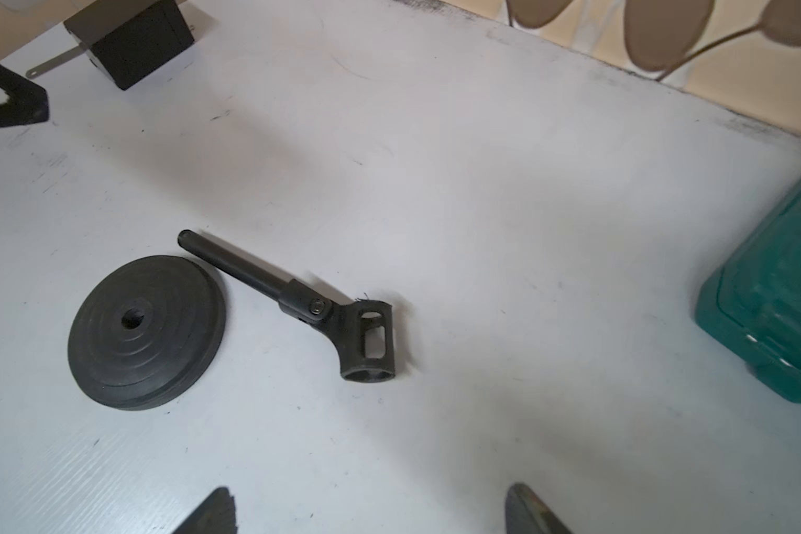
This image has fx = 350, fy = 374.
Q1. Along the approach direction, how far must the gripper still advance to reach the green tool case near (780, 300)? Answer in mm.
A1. 110

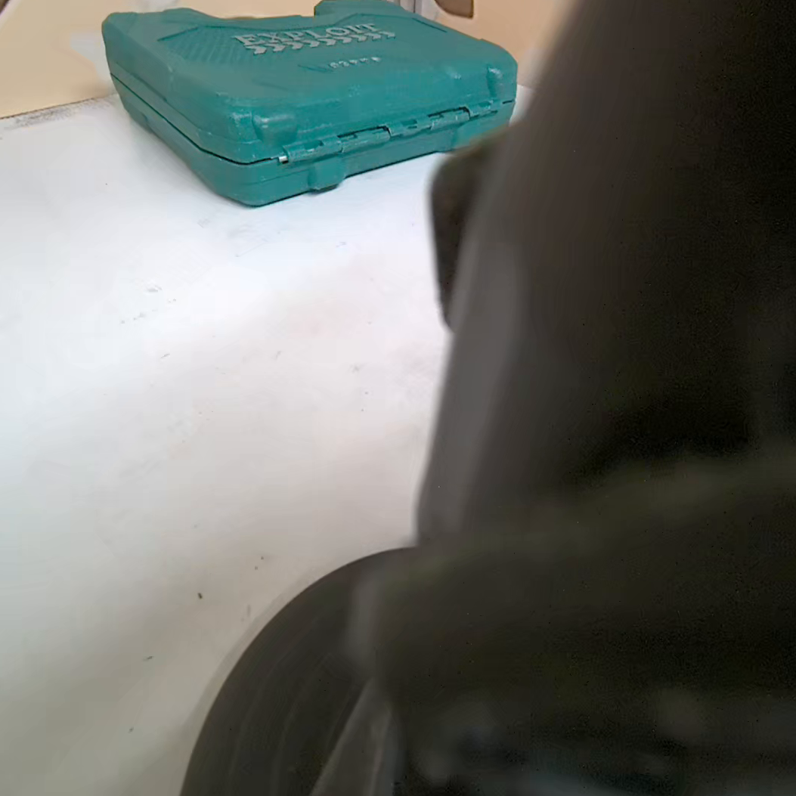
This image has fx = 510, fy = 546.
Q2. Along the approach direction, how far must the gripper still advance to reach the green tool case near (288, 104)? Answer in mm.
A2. 259

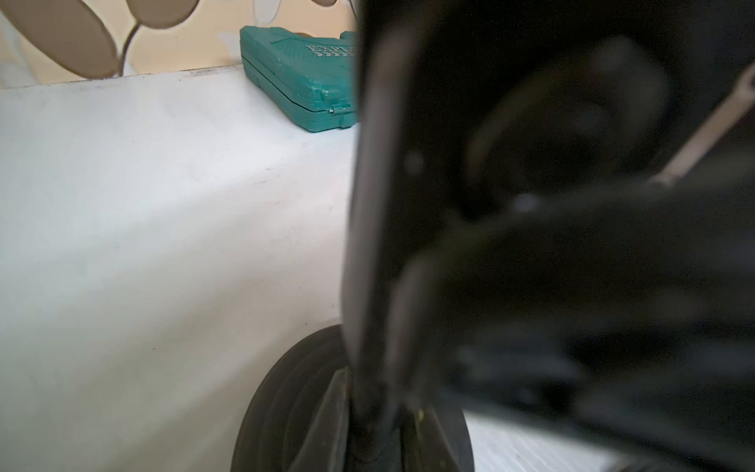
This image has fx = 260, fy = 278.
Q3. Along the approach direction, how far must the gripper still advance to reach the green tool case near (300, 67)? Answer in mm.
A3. 286

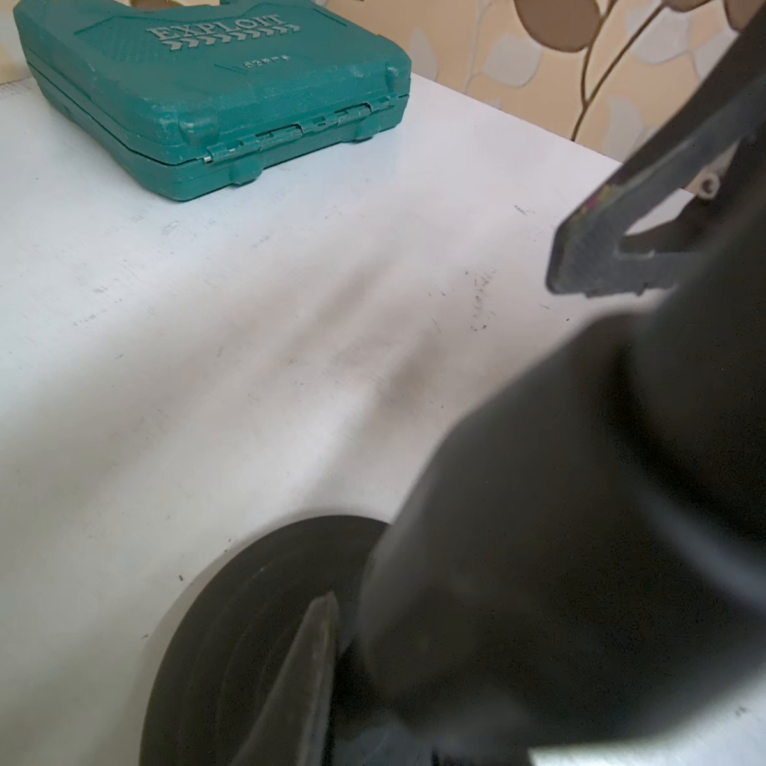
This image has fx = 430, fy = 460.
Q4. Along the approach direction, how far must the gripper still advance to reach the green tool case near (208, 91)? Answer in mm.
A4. 250

